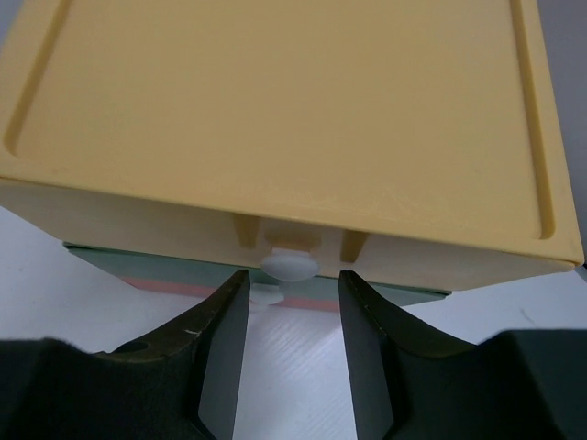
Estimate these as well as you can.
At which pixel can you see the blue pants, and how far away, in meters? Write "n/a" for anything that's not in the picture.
n/a
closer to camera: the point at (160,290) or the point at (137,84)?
The point at (137,84).
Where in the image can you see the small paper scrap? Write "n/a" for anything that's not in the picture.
n/a
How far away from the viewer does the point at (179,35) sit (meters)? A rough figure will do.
About 0.12 metres.
